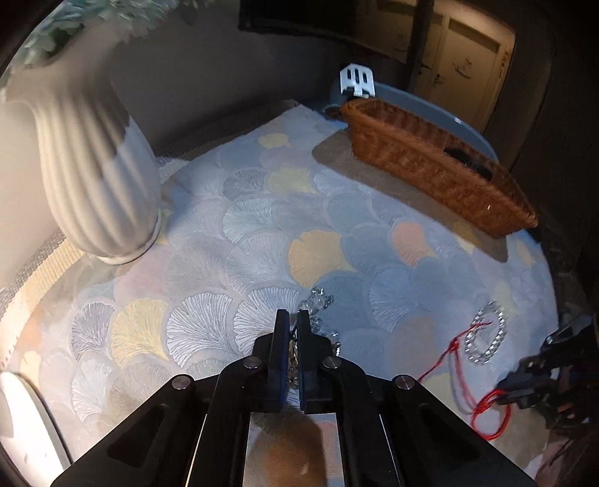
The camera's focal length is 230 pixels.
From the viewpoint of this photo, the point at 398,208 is 22.5 cm away.
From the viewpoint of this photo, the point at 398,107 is 31.0 cm away.
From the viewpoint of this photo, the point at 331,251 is 18.2 cm away.
